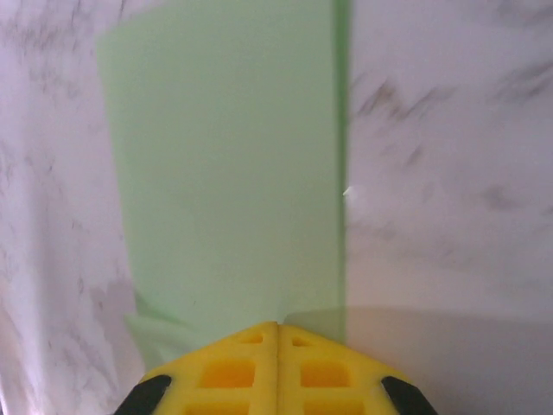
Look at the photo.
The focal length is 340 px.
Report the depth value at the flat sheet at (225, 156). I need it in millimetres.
98 mm
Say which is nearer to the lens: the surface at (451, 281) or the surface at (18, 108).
The surface at (451, 281)
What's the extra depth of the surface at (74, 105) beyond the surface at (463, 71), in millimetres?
106 mm
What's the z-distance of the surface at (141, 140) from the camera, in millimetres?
126 mm
